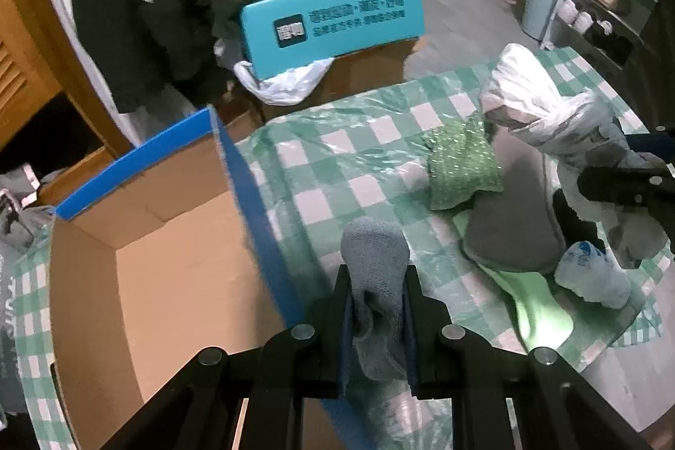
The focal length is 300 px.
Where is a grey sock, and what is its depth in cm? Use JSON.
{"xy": [374, 249], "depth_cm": 10.9}
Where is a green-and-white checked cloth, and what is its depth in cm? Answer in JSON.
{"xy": [333, 163], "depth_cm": 32.4}
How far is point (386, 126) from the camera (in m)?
0.356
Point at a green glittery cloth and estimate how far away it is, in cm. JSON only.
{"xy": [463, 166], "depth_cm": 29.7}
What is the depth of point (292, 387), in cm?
5.8
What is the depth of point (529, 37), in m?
1.152
